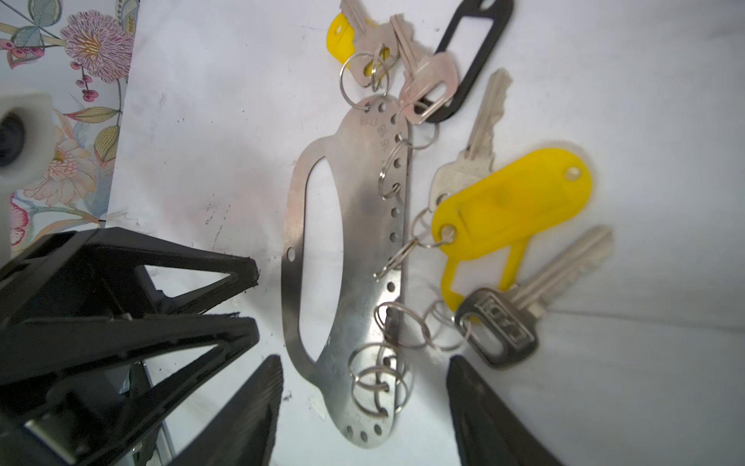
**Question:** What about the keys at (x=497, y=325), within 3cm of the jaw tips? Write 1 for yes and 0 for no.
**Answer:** 0

